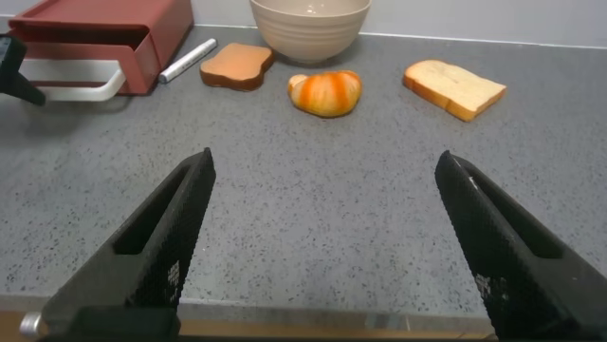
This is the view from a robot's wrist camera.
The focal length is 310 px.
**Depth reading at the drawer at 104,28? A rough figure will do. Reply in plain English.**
Seen from the camera, the drawer at 104,28 lies at a depth of 0.43 m.

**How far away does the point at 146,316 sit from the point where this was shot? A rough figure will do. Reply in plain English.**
Along the camera's viewing axis, the point at 146,316 is 0.06 m out.

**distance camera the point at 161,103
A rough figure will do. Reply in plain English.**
From where the picture was taken, the point at 161,103 is about 0.44 m away.

